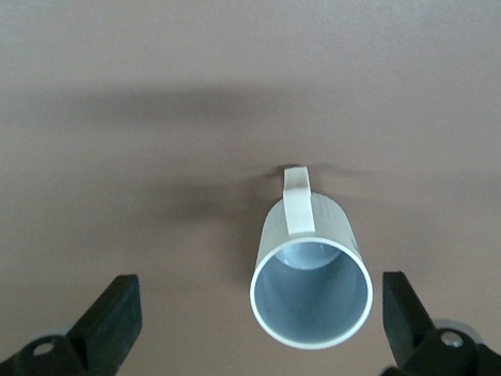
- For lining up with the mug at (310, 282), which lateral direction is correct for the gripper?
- right
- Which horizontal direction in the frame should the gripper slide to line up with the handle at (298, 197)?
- right
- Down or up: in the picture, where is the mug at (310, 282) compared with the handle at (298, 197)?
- down
